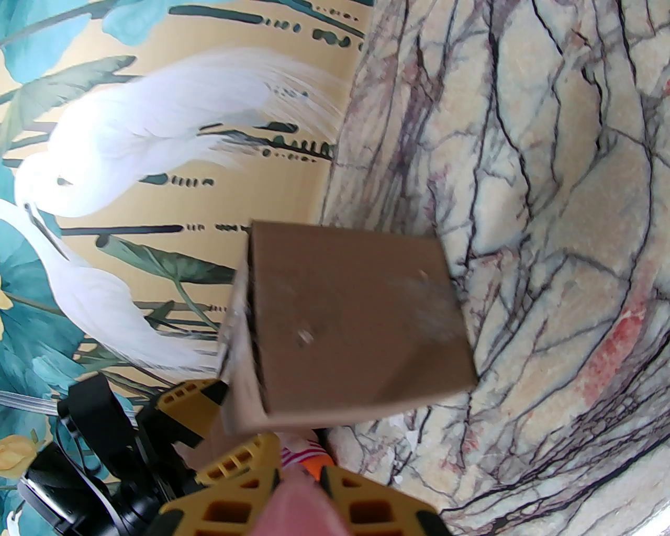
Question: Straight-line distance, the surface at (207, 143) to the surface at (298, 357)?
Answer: roughly 43.0 centimetres

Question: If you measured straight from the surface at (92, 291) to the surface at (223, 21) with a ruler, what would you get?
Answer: roughly 56.0 centimetres

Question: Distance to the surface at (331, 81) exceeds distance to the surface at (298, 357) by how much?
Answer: roughly 29.0 centimetres

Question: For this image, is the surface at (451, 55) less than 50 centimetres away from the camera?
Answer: yes

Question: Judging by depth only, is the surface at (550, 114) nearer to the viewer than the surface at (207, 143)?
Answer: yes

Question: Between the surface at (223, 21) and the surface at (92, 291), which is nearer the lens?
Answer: the surface at (223, 21)

